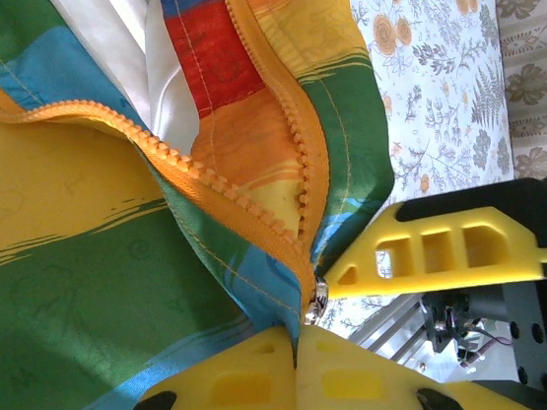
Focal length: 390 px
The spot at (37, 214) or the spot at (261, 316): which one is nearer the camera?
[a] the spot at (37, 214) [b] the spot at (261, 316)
b

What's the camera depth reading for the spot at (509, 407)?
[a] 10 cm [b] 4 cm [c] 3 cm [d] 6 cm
a

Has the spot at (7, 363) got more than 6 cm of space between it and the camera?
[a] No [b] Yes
b

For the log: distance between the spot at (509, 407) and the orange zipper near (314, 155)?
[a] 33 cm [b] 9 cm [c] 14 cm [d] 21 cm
b

